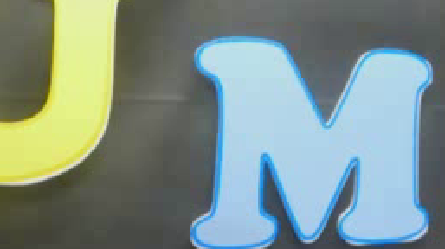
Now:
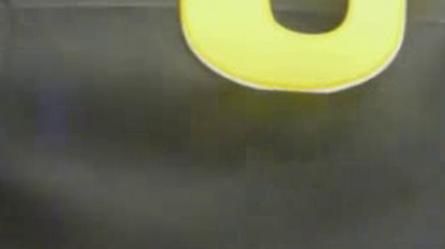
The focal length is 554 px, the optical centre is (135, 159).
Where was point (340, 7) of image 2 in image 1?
[42, 91]
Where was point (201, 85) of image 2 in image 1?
out of view
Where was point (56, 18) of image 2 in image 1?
out of view
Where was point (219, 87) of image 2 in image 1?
out of view
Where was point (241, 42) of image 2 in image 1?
out of view
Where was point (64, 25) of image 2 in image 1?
out of view
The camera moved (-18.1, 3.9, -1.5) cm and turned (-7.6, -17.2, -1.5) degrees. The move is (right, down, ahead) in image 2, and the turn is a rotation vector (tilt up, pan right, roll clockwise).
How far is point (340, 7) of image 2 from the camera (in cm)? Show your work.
Match in image 1: (42, 91)
Lens distortion: too large to triangulate
Estimated depth ≈ 68.9 cm
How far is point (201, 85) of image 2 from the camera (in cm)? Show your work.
Match in image 1: out of view, so can't triangulate
Estimated depth ≈ 72.2 cm
